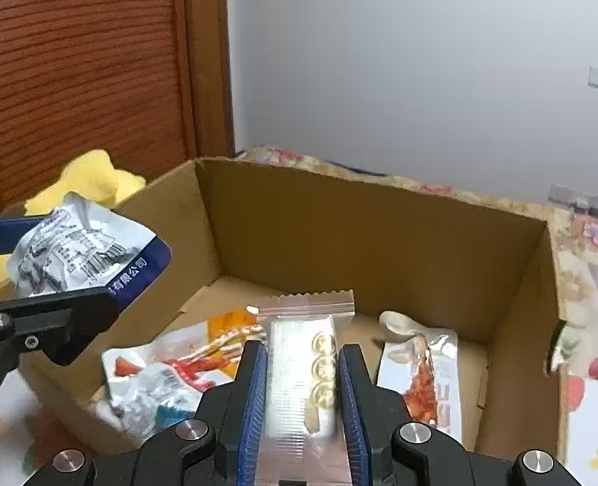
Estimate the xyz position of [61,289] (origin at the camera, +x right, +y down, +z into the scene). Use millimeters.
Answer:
(-95, 18, 143)

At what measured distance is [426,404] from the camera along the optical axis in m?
0.24

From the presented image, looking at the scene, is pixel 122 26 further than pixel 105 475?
Yes

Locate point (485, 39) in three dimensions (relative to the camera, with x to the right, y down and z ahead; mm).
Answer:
(820, -899, 1501)

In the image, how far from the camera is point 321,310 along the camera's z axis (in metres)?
0.14

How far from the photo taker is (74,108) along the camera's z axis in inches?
33.14

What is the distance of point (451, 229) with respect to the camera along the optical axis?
278 millimetres

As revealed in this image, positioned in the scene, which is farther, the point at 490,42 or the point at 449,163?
the point at 449,163

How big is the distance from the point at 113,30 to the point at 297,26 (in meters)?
1.26

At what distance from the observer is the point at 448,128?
1.80 meters

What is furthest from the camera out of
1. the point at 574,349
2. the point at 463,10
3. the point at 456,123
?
the point at 456,123

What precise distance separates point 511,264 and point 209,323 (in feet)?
0.76

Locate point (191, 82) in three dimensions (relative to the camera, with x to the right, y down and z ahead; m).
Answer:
(-0.336, -0.502, 1.176)

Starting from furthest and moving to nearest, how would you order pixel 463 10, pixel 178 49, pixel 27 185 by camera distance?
pixel 463 10 → pixel 178 49 → pixel 27 185

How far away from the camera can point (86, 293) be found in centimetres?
13.1

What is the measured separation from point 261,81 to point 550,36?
151.7cm

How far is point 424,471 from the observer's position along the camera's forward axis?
6.3 cm

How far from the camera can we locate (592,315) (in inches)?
27.52

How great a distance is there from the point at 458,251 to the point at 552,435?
178 millimetres

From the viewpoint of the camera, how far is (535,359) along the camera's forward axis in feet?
0.59

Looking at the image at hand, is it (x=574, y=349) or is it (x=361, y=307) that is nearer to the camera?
(x=361, y=307)

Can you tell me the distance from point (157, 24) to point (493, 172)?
1.58m

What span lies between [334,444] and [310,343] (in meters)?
0.03
